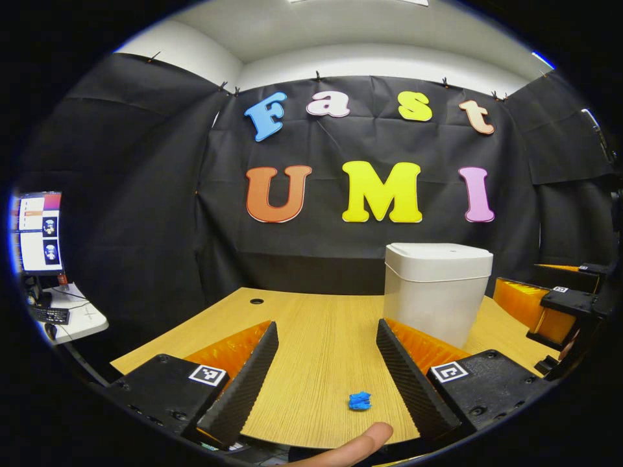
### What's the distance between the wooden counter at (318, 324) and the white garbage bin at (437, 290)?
~37.5 cm

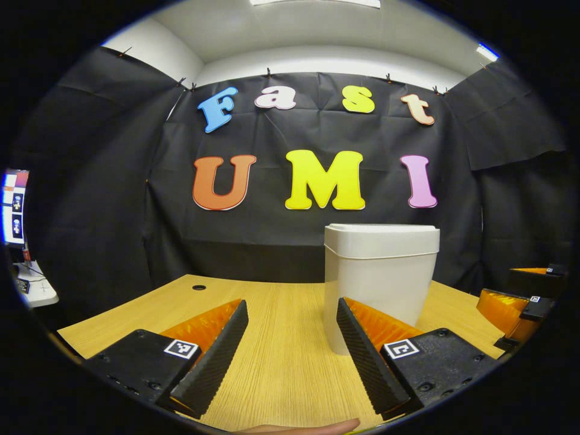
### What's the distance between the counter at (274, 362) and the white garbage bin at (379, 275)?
~24.2 cm

